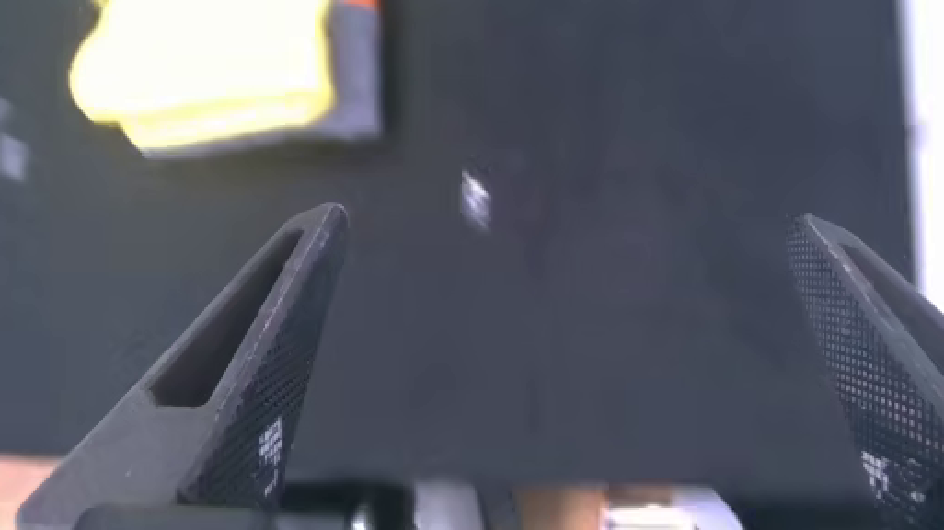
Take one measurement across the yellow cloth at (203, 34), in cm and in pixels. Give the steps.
Actual size ≈ 13.1 cm
Edge pixels: (90, 36), (324, 33)
Apparent size = √((324 - 90)² + (36 - 33)²) = 234 px
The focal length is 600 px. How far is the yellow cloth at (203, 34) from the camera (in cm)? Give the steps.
Depth = focal length · actual size / apparent size = 600 · 13.1 / 234 = 33.6 cm
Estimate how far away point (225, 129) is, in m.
0.36
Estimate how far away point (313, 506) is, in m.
0.35
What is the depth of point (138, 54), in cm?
33.3
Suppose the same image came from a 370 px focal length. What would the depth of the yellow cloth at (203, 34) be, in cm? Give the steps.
Depth = focal length · actual size / apparent size = 370 · 13.1 / 234 = 20.7 cm
